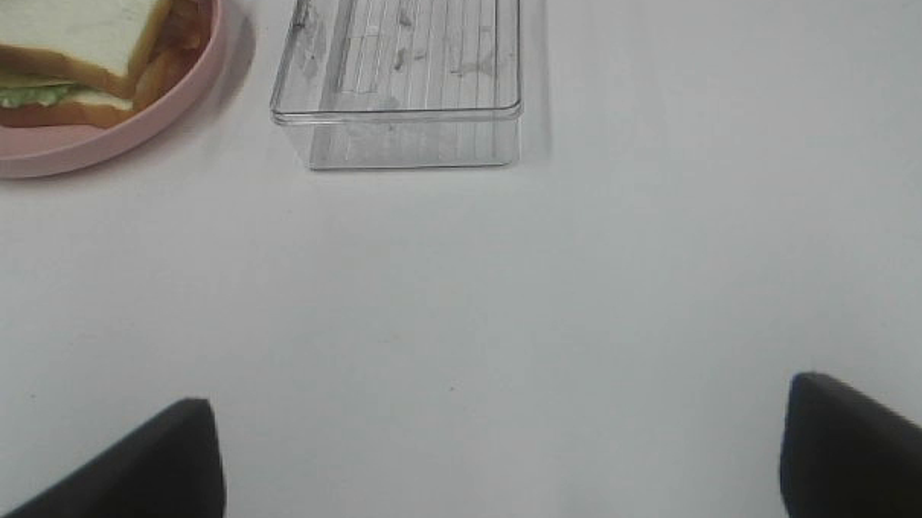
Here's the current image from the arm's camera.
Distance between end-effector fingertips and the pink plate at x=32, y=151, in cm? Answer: 42.7 centimeters
